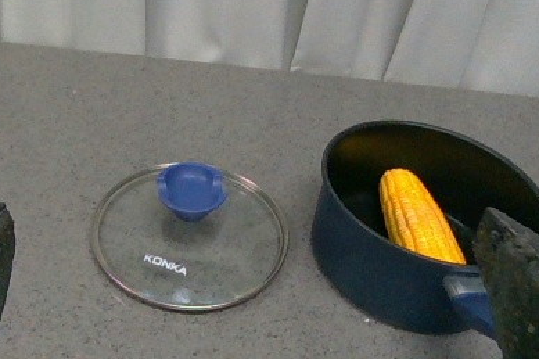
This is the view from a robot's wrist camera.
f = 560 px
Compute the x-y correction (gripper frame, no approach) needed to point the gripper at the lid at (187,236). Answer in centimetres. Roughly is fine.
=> left 1 centimetre; down 26 centimetres
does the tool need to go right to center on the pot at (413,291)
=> yes
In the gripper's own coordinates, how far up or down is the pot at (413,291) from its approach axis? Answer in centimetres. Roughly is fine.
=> down 22 centimetres
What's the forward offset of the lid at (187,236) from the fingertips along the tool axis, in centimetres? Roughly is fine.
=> 29 centimetres
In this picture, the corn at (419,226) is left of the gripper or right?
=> right
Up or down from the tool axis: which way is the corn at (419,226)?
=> down
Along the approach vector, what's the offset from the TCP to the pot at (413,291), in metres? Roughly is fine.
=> 0.19 metres
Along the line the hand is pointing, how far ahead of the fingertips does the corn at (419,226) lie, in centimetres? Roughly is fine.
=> 24 centimetres
